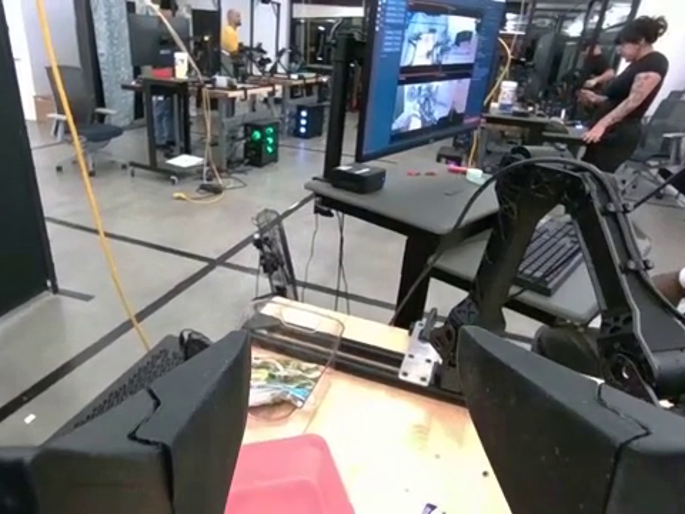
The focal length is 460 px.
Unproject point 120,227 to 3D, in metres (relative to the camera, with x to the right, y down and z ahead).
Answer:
(-1.723, -0.226, 3.457)

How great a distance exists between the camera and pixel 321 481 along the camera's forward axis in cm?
56.6

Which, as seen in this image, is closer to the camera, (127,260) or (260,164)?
(127,260)

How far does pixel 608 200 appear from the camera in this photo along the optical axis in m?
0.51

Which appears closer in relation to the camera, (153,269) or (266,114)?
(153,269)

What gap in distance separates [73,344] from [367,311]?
1.56 metres

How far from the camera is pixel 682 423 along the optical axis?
0.06 m

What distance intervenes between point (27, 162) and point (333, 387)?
7.329 ft

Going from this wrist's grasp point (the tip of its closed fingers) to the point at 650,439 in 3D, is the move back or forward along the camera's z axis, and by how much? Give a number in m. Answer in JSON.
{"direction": "back", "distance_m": 0.050}

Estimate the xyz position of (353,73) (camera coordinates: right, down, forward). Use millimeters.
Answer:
(27, -501, 1269)

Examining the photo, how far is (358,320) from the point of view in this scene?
939mm

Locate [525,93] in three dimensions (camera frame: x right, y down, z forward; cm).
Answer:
(141.2, -126.5, 368.2)

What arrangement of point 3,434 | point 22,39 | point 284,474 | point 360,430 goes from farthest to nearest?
point 22,39, point 3,434, point 360,430, point 284,474

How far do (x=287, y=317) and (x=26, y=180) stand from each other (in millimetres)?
2049

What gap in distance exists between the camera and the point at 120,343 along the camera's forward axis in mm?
2179

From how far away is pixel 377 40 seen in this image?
41.62 inches

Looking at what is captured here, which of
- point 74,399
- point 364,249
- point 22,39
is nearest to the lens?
point 74,399

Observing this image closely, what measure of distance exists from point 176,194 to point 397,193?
3.42m

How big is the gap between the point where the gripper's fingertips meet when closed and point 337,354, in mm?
725

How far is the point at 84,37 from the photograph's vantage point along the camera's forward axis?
16.039 feet

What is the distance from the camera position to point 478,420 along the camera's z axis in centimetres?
9.7

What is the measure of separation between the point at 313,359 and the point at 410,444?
217mm

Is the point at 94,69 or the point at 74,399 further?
the point at 94,69

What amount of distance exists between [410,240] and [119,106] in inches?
201.16

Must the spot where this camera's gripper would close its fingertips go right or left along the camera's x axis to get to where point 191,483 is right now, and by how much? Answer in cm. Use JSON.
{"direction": "left", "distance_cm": 2.4}

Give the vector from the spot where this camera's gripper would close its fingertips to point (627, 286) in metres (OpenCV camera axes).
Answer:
(0.276, 0.009, 0.360)

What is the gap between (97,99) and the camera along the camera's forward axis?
5108 millimetres
